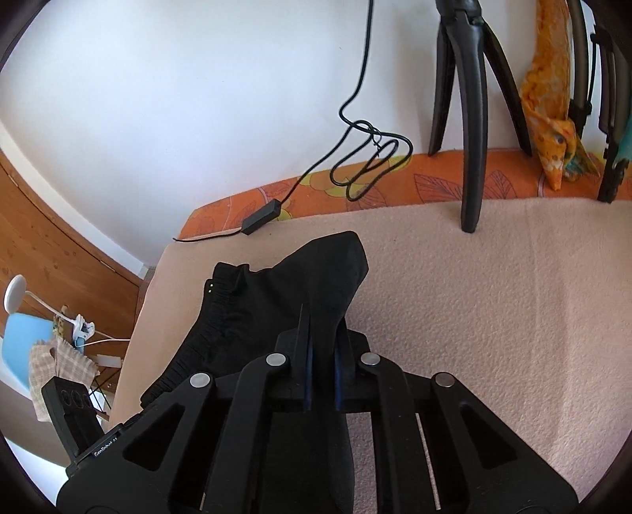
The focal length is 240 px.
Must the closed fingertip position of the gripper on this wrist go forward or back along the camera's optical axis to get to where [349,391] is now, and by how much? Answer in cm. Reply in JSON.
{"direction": "back", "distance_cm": 6.3}

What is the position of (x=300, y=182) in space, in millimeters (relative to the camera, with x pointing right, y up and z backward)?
(-22, 92, -325)

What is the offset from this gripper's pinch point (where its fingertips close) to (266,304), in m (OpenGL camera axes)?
(-0.046, -0.011, -0.077)

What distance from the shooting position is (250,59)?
0.191 m

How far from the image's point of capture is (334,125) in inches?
9.82

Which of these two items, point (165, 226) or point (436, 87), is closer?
point (436, 87)

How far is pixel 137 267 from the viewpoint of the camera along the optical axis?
1318 millimetres

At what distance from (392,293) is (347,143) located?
0.184 metres

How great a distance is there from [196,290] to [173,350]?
9.3cm

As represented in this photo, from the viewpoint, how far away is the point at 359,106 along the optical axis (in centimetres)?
22.0

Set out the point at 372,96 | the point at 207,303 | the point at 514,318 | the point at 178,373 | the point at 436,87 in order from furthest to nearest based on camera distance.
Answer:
the point at 207,303
the point at 372,96
the point at 178,373
the point at 436,87
the point at 514,318

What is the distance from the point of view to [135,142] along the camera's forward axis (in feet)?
1.111

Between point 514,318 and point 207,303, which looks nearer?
point 514,318

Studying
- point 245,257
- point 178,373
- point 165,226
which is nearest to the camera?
point 178,373

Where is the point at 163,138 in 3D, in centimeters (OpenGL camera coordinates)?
(-25.9, 18.8, -32.0)

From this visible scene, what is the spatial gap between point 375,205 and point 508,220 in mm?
129

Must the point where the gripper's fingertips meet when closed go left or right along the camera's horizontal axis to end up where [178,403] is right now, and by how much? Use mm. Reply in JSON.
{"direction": "left", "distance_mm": 42}

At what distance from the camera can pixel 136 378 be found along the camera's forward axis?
0.279m

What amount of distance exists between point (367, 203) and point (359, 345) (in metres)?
0.179

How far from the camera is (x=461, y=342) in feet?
0.428

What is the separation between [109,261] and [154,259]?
433 mm

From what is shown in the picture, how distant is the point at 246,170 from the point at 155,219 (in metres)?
0.473

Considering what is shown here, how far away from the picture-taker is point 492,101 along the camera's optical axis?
0.154 m

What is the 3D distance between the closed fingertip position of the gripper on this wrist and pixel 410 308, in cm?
7.4

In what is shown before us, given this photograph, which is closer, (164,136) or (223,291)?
(223,291)

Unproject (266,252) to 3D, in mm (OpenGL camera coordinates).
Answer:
(-57, -3, -272)

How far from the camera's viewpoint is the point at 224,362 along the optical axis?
0.651ft
